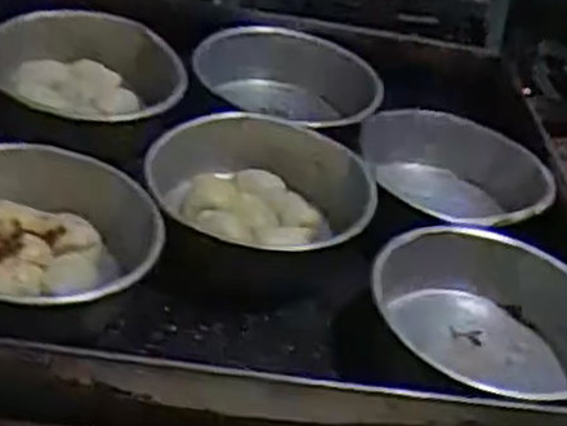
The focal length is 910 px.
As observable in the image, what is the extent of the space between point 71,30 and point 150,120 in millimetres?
231

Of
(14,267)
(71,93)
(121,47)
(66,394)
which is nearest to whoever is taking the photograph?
(66,394)

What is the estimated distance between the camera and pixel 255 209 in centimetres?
65.8

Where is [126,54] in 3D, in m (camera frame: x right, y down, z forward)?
(-0.140, -0.141, 0.815)

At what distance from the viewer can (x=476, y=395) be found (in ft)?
1.645

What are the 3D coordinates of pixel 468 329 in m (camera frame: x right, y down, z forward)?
(0.129, 0.081, 0.630)

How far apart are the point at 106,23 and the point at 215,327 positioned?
338 mm

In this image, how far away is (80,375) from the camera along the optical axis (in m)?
0.464

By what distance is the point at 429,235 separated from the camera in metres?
0.628

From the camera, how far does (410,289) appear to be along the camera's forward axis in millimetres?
627

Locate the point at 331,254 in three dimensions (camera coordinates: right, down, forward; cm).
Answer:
(3.1, 2.7, 58.5)

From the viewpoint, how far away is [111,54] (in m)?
0.832

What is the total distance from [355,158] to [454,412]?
242mm

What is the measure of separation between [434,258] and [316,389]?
0.618 ft

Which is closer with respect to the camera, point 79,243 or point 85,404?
point 85,404

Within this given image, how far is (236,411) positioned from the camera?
48.6 centimetres

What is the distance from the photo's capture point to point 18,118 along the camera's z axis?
699mm

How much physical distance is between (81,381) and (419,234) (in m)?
0.263

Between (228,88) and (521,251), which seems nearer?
(521,251)

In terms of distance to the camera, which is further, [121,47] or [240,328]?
[121,47]

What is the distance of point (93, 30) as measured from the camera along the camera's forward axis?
0.819 m

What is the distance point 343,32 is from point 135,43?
0.192 metres

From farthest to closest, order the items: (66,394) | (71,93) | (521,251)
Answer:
(71,93)
(521,251)
(66,394)
